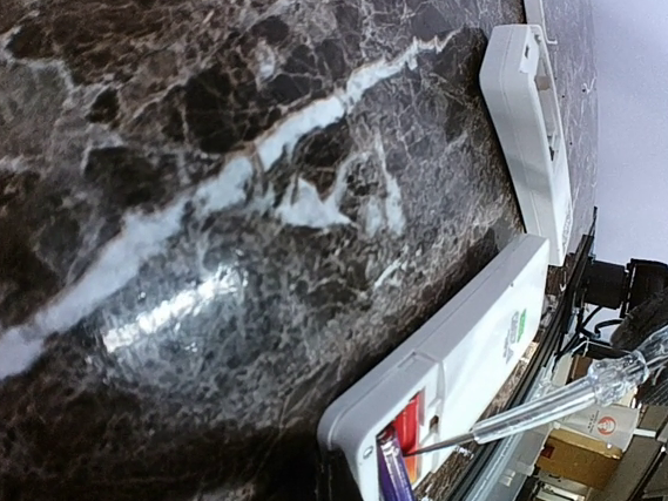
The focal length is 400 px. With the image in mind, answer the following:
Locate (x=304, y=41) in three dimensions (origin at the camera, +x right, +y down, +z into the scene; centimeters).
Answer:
(-0.5, -3.9, 6.8)

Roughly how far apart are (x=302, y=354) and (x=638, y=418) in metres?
0.843

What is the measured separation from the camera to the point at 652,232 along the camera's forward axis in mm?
569

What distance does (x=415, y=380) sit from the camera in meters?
0.100

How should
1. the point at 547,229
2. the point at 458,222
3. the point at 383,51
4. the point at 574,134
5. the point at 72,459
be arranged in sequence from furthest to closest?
1. the point at 574,134
2. the point at 547,229
3. the point at 458,222
4. the point at 383,51
5. the point at 72,459

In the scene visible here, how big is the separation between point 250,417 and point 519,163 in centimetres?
13.9

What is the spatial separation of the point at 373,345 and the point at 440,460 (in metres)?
0.064

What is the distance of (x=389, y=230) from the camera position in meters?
0.100

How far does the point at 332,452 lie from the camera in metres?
0.087

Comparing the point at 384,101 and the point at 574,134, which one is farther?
the point at 574,134

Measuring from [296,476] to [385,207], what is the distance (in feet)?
0.214

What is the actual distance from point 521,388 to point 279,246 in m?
0.315

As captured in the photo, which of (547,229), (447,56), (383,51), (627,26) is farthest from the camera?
(627,26)

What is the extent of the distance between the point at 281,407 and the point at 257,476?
0.018 metres

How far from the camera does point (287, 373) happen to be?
0.081 metres

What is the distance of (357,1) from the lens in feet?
0.252

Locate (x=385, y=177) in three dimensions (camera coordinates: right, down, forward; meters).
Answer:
(0.012, -0.017, 0.095)

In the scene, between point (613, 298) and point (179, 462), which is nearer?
point (179, 462)

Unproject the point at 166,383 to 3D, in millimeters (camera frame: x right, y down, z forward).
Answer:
(-27, 22, 59)

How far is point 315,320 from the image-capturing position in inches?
3.34

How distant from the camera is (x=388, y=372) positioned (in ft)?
0.339

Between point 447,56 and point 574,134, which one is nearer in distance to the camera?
point 447,56

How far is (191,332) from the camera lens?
0.202 feet
